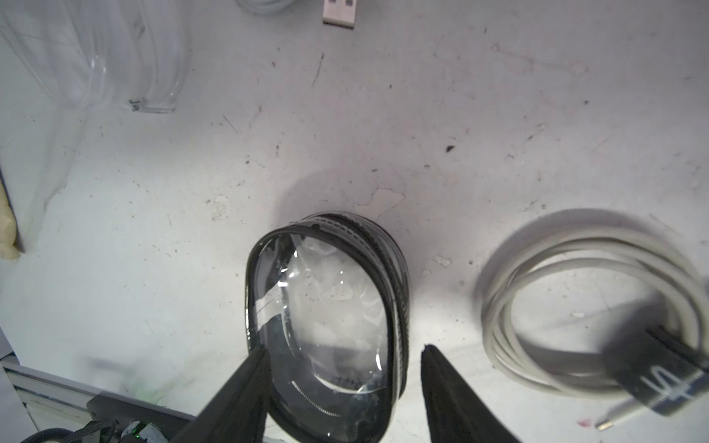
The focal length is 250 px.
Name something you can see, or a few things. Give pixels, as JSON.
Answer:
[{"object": "coiled white cable", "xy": [587, 307]}, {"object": "black zip", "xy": [326, 292]}]

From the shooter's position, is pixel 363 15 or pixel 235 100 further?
pixel 235 100

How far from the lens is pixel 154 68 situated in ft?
0.381

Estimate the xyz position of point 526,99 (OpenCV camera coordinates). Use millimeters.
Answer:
(65, -41, 91)

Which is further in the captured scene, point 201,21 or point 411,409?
point 411,409

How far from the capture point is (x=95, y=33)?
0.343ft

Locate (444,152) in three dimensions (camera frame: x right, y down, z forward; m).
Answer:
(0.040, -0.026, 0.104)

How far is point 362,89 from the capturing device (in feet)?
0.350

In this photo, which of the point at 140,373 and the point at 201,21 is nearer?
the point at 201,21

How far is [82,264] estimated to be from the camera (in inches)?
8.46

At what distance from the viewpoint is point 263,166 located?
0.435 feet

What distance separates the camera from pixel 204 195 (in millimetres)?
151

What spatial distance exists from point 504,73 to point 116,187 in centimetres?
23.5

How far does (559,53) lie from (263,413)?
5.80 inches

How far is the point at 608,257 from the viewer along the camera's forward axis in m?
0.097

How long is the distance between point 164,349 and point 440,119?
0.264m

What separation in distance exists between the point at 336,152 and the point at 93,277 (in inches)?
9.80

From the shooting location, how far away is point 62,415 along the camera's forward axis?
34.1 centimetres
